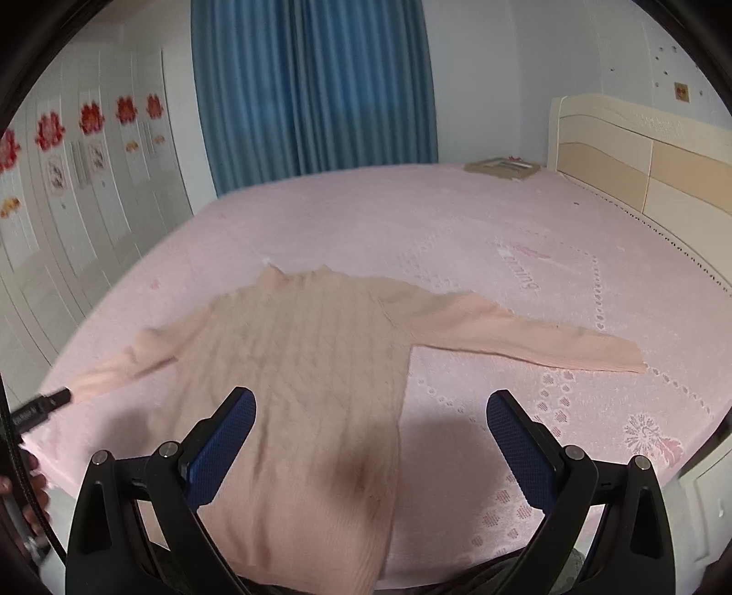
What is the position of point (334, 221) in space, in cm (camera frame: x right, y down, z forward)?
(-11.0, -27.0, 80.7)

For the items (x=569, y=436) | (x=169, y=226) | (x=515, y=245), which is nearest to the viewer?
(x=569, y=436)

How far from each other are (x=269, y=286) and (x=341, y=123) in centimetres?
183.3

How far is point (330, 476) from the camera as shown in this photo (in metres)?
0.245

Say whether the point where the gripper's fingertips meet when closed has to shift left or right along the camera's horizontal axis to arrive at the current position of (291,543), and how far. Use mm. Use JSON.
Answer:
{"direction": "left", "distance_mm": 75}

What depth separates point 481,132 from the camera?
1.764 m

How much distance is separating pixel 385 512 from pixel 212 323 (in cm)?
41.7

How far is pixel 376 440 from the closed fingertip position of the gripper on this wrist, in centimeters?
17.8

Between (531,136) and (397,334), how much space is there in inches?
85.55

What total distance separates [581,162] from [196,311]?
6.055 feet

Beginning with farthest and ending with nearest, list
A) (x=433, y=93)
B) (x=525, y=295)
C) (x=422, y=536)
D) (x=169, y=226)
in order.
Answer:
(x=169, y=226)
(x=433, y=93)
(x=525, y=295)
(x=422, y=536)

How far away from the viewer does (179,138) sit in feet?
5.553

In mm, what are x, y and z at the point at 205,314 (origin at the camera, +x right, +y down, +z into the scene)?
(-318, 5, 476)

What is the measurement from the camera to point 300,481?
240mm

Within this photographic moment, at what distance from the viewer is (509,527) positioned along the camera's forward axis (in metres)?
0.182

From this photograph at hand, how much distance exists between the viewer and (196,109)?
1.560 meters

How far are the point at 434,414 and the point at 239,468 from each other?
22.7 cm

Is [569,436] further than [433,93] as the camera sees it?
No

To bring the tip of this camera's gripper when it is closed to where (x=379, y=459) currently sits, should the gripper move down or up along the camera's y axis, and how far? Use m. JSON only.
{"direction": "down", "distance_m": 0.113}

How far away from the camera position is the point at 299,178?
148.1cm

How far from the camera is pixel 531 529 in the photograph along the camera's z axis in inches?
6.85

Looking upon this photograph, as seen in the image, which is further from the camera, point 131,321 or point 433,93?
point 433,93

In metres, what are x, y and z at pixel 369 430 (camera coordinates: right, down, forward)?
(-0.001, 0.128, 0.289)

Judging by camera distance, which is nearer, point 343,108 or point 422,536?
point 422,536

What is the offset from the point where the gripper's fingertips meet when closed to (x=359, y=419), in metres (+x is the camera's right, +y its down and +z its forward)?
(-0.014, 0.083, 0.169)

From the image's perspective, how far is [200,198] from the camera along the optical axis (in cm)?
206.4

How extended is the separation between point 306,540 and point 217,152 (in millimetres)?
2504
